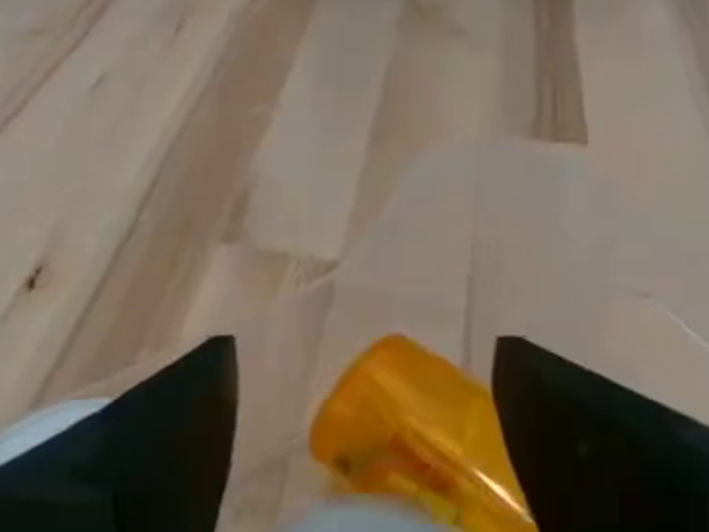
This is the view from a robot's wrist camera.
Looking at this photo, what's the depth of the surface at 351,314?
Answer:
Looks like 208 mm.
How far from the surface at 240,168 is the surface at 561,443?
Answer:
Around 195 mm.
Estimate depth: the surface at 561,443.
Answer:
Depth: 83 mm.
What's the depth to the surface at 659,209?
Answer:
It's about 243 mm away.
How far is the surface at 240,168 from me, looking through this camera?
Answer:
About 253 mm.
